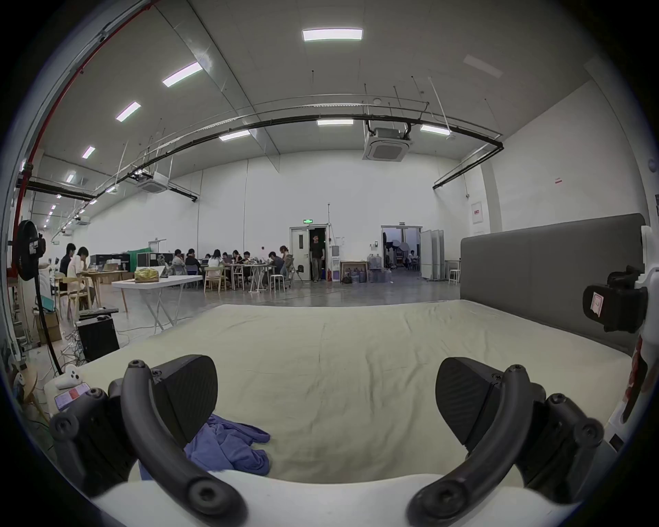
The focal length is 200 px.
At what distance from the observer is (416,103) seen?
3.937 m

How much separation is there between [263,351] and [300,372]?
0.718 feet

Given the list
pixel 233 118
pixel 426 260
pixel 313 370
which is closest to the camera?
pixel 313 370

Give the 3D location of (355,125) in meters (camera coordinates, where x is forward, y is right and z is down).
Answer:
(5.639, 0.901, -4.826)

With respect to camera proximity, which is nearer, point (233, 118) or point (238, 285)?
point (233, 118)

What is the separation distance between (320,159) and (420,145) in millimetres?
4263

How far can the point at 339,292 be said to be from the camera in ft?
16.808

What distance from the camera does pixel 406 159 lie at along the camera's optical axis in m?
7.351

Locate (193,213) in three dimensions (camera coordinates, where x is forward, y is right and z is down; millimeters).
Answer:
(7389, -6303, -2338)

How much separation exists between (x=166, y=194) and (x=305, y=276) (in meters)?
8.499

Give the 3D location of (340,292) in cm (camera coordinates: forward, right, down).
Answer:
(523.8, 30.3, 74.8)

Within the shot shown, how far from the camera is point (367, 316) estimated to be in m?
1.119

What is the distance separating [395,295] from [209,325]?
4220 millimetres

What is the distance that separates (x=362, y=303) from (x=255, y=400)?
142.86 inches

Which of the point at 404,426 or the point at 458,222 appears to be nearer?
the point at 404,426

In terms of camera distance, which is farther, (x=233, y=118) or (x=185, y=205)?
(x=185, y=205)

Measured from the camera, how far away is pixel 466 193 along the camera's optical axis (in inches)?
289.20

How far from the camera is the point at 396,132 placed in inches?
137.21

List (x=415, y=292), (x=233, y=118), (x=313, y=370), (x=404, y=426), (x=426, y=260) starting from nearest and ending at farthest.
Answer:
1. (x=404, y=426)
2. (x=313, y=370)
3. (x=233, y=118)
4. (x=415, y=292)
5. (x=426, y=260)

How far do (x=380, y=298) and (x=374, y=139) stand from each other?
11.489 feet

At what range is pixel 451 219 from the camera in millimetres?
7460

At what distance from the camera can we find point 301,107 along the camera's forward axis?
3294mm

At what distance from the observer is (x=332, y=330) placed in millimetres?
909
